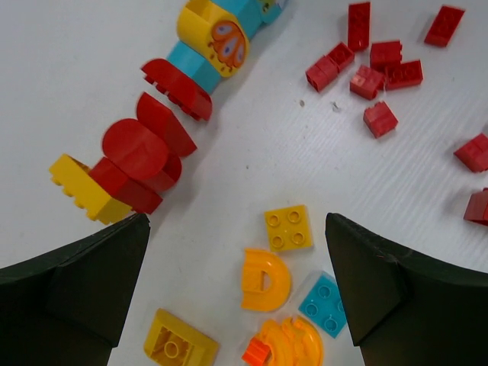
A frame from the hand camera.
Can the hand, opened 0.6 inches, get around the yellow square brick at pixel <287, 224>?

No.

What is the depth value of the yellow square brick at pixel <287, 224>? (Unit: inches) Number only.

8.8

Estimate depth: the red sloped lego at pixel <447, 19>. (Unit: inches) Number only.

8.3

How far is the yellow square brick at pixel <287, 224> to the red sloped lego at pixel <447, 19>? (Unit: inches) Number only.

7.3

